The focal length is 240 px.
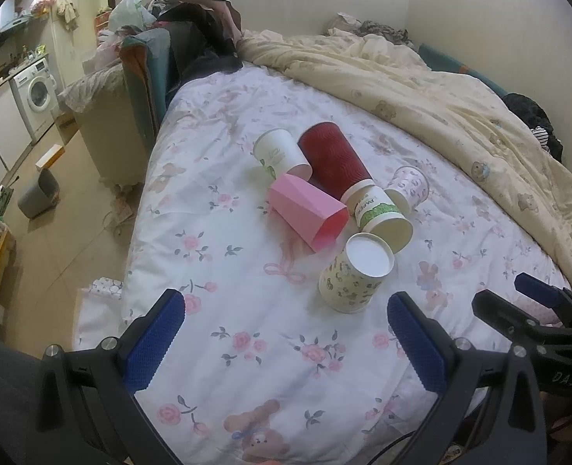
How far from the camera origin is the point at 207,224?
11.78 inches

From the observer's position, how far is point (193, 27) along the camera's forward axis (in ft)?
2.011

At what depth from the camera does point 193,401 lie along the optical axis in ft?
0.522

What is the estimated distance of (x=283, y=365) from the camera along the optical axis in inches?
8.03

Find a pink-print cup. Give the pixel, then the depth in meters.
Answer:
[410, 186], 0.316 meters

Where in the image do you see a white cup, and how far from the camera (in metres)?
[280, 155], 0.327 metres

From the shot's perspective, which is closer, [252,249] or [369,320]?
[369,320]

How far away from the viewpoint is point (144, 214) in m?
0.283

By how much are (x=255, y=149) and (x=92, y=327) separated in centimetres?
61.6

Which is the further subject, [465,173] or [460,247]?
[465,173]

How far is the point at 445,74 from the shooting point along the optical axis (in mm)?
690

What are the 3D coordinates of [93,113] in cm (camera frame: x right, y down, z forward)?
(-63.6, -38.4, 52.3)

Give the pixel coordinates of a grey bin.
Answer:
(39, 196)

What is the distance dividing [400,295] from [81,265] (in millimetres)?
1083

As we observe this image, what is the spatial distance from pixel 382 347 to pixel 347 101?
2.037 feet

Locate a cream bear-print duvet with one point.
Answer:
(439, 103)

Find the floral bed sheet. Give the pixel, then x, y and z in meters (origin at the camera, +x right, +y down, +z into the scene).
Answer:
(245, 324), at (-0.040, 0.093, 0.226)

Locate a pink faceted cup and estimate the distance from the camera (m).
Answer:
[307,212], 0.269 m

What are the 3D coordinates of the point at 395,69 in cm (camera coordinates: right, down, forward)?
(44.9, -65.9, 73.7)

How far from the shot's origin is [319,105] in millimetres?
557

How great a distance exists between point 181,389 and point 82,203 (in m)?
1.198

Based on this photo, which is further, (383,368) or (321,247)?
(321,247)

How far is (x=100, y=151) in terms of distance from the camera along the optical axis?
67.2 centimetres
